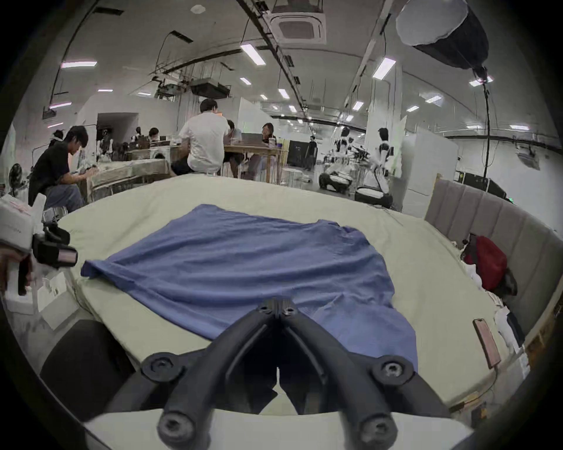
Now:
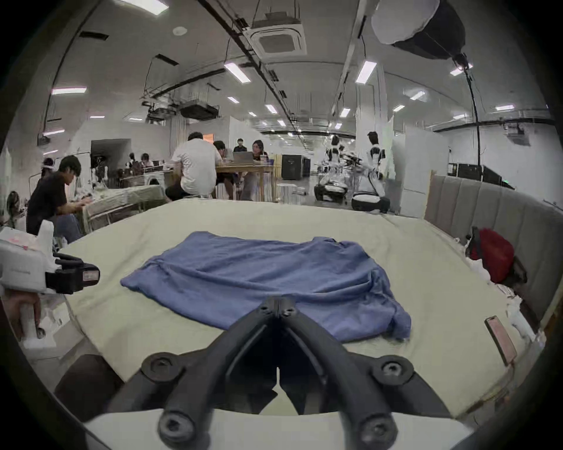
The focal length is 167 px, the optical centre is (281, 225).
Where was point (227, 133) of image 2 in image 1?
[237, 114]
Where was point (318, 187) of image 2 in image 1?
[323, 176]
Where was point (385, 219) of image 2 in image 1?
[387, 213]
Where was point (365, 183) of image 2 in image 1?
[370, 178]
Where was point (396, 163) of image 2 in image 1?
[403, 162]
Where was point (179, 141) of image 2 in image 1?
[187, 118]
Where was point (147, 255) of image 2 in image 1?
[152, 223]
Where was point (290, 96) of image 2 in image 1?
[303, 83]
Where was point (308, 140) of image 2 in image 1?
[317, 129]
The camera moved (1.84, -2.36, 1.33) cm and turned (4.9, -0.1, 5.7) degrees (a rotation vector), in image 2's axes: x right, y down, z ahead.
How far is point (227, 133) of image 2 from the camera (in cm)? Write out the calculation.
In image 1: (237, 114)
Lens distortion: too large to triangulate
Depth ≈ 614.3 cm
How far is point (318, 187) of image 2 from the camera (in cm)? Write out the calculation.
In image 1: (323, 176)
Lens distortion: small
Corrected for the turn = (323, 176) rotated by (-4.9, 0.1, -5.7) degrees = (318, 187)
Shift in x = 318 − 318 = 0 px, too small to triangulate
Depth ≈ 365.2 cm
